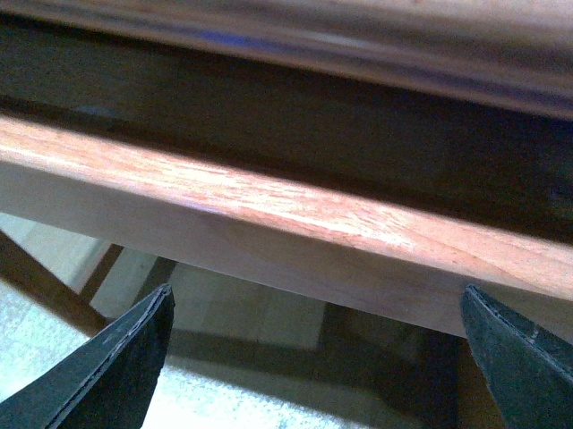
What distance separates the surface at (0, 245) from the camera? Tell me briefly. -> Estimated at 18.9 in.
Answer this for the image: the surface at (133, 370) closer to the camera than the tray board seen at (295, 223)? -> yes
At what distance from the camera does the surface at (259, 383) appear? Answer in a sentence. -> Its depth is about 29.1 in.
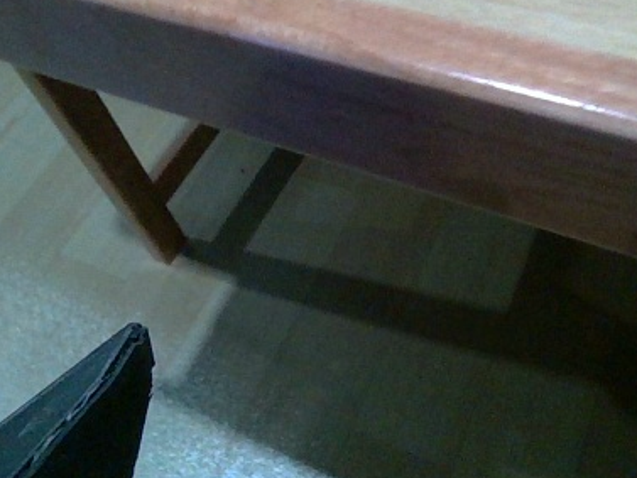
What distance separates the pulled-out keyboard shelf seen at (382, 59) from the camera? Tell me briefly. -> Estimated at 5.9 in.
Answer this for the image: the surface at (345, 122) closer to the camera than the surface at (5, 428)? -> no
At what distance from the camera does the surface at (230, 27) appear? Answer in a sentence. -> Its depth is about 6.5 in.
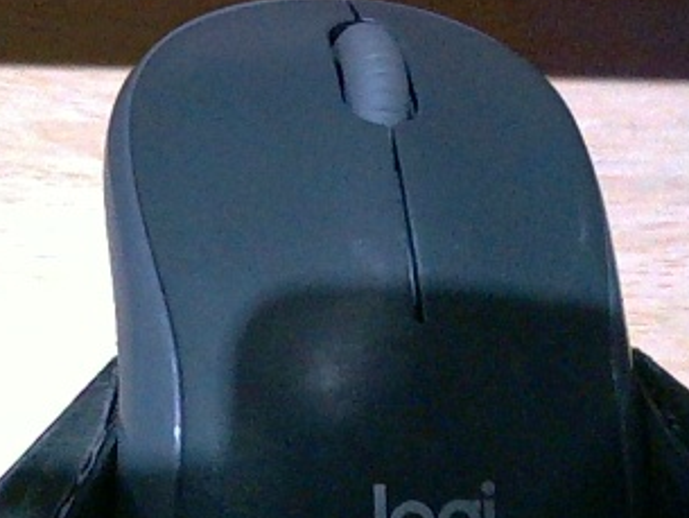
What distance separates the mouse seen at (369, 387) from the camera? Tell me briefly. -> Estimated at 3.2 in.
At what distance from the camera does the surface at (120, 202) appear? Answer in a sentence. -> Its depth is about 3.5 in.
